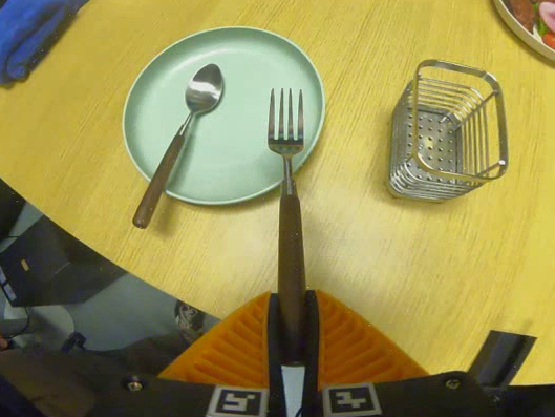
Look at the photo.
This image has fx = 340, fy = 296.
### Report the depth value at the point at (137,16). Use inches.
That's 15.2 inches.

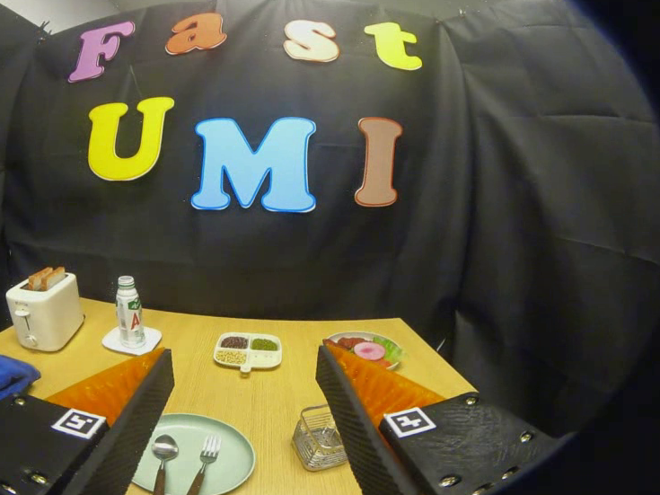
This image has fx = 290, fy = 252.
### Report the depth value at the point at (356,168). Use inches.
That's 33.3 inches.

